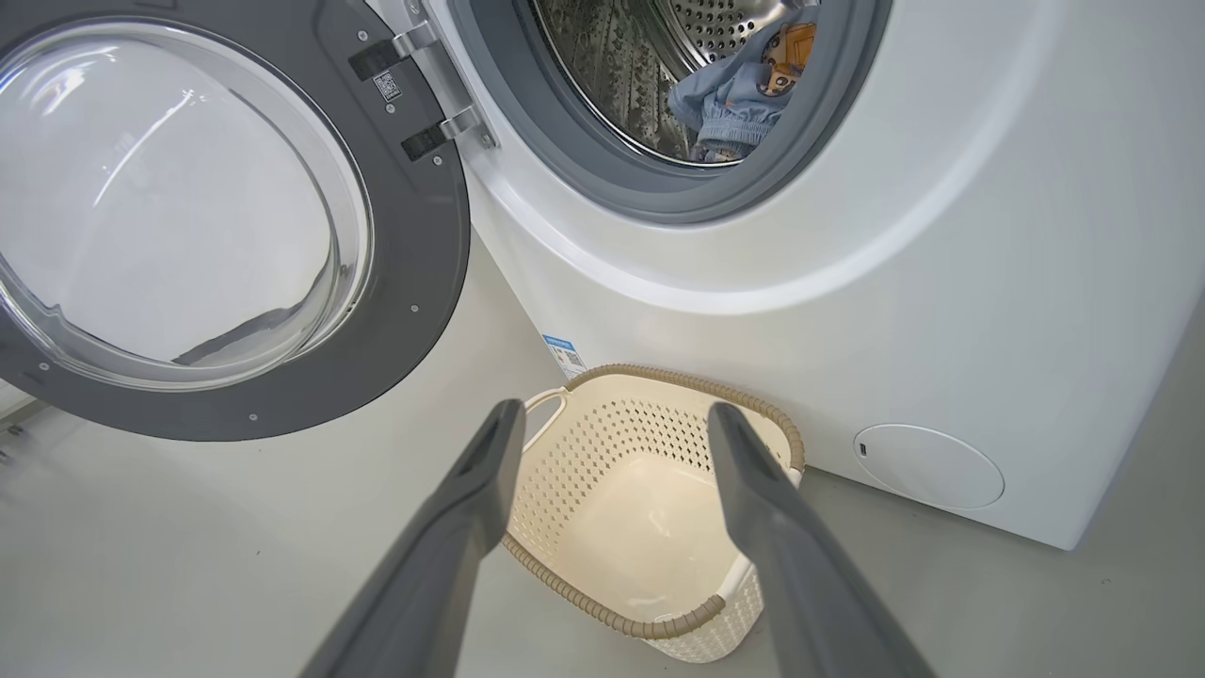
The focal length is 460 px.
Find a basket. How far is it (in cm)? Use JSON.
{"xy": [617, 535], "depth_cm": 52.2}
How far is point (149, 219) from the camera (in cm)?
32.7
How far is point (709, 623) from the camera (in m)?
0.317
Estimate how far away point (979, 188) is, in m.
0.208
